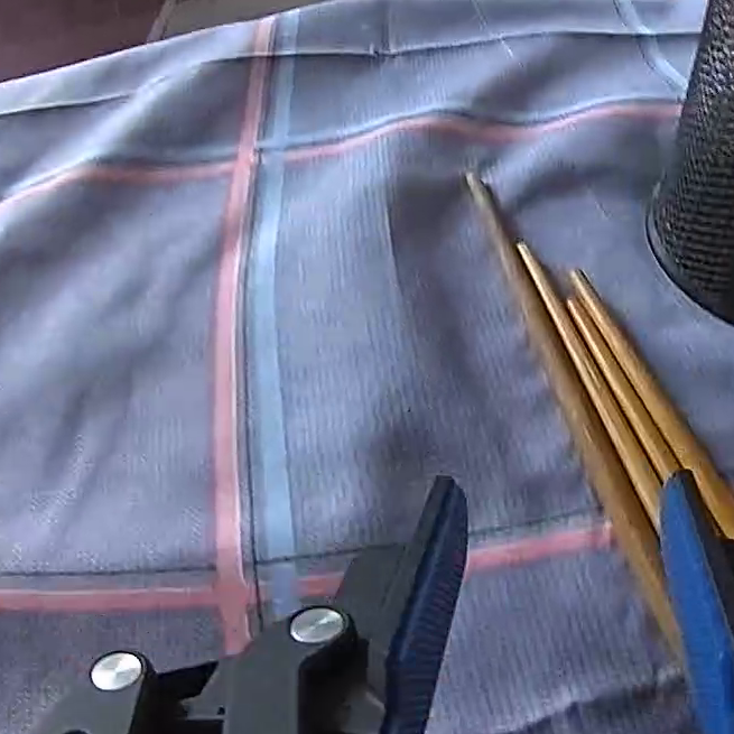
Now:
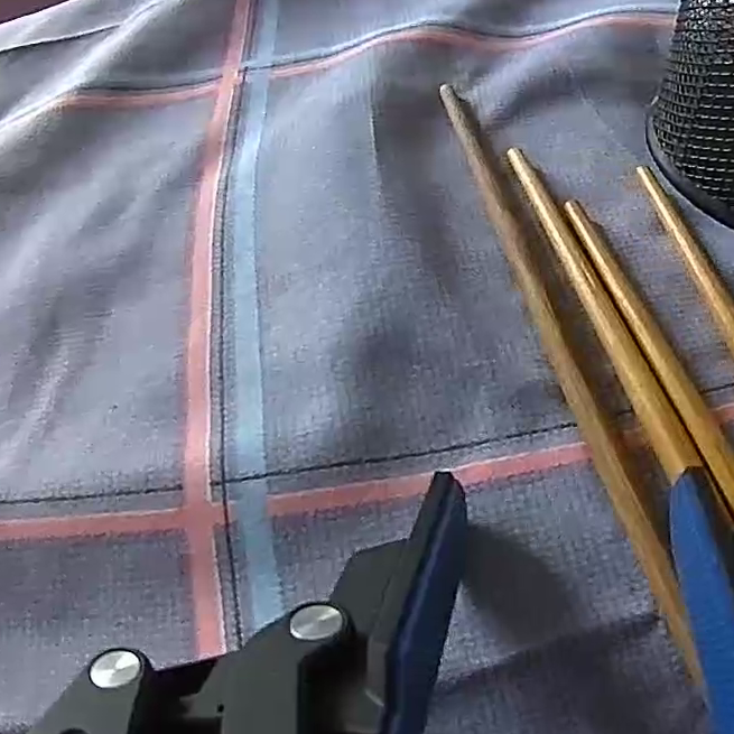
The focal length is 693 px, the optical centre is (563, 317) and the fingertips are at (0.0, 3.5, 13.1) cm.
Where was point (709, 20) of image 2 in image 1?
[709, 121]
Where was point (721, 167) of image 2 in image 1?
[717, 264]
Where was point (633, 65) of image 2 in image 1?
[635, 159]
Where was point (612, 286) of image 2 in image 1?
[611, 378]
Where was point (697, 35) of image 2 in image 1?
[698, 133]
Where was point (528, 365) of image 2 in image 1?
[537, 457]
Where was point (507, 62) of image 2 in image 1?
[514, 152]
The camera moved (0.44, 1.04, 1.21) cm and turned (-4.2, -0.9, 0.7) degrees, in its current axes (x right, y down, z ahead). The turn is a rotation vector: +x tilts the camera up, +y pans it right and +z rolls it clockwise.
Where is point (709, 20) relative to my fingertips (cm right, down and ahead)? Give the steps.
Match in image 1: (709, 121)
Lens distortion: too large to triangulate
Depth ≈ 15.4 cm
Right of the camera ≈ 3.5 cm
Down from the camera ≈ -7.2 cm
Offset = (right, down, depth) - fingertips = (3.5, -7.2, 15.4) - (0.0, 3.5, 13.1) = (3.5, -10.7, 2.3) cm
Between the fingers? no
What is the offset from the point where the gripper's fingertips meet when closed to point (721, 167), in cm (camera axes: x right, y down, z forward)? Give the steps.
Match in image 1: (717, 264)
Lens distortion: too large to triangulate
Depth ≈ 17.4 cm
Right of the camera ≈ 4.1 cm
Down from the camera ≈ -3.9 cm
Offset = (right, down, depth) - fingertips = (4.1, -3.9, 17.4) - (0.0, 3.5, 13.1) = (4.1, -7.4, 4.3) cm
Between the fingers? no
